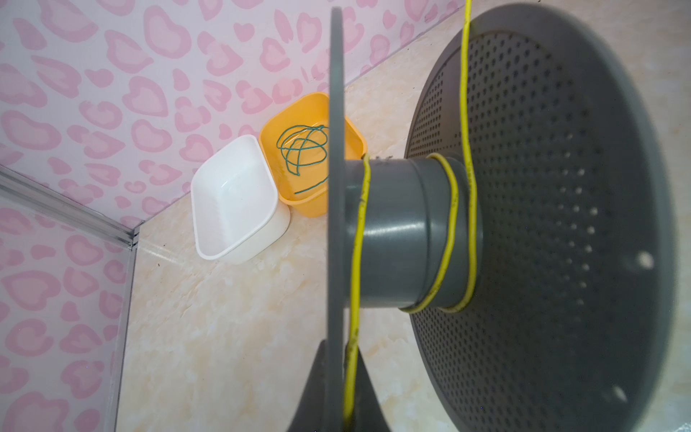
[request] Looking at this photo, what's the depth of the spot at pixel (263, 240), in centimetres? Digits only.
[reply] 40
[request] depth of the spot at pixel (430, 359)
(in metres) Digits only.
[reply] 0.14
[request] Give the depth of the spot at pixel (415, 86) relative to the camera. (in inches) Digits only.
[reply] 20
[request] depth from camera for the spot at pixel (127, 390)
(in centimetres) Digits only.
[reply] 39
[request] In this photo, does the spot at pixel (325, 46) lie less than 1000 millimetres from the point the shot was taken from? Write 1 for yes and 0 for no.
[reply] 1
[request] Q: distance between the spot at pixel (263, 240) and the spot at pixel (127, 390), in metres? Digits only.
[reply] 0.32
